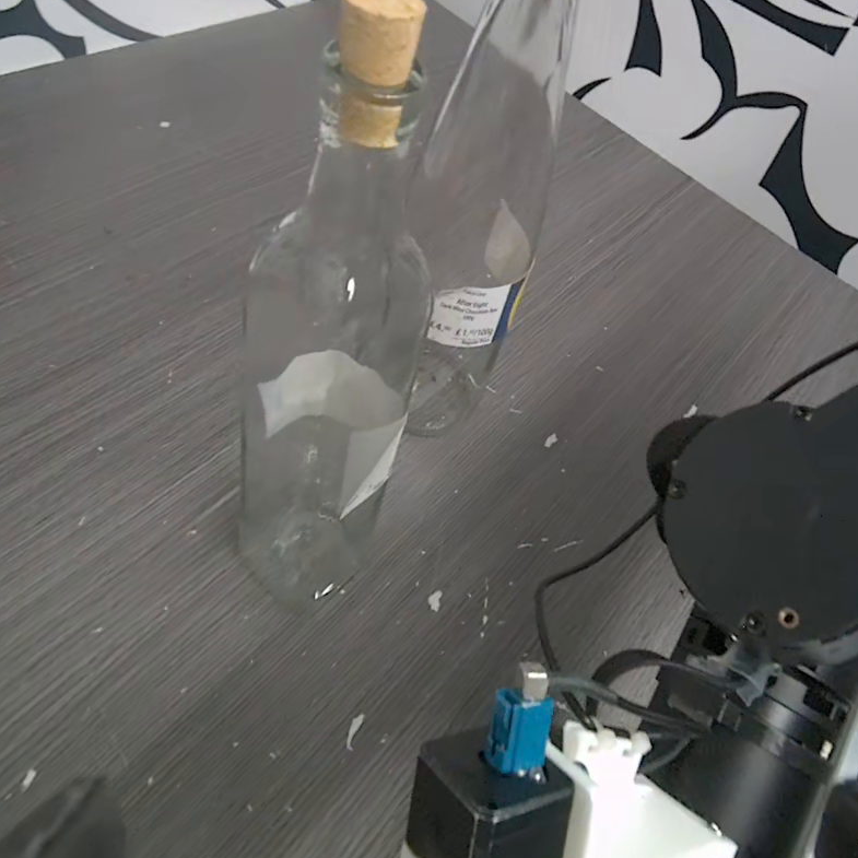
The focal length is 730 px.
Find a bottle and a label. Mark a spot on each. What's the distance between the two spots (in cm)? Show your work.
Bottle: at (338, 278), depth ≈ 23.3 cm
Label: at (469, 318), depth ≈ 37.9 cm
Gap in the image plane ≈ 4.5 cm
Depth gap = 37.9 - 23.3 = 14.6 cm
Total distance = √(gap in the image plane² + depth gap²) = √(4.5² + 14.6²) = 15.3 cm
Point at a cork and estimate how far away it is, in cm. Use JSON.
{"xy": [382, 9], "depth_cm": 18.7}
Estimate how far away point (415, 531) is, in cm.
41.5
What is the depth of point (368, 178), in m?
0.22
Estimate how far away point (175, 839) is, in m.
0.30
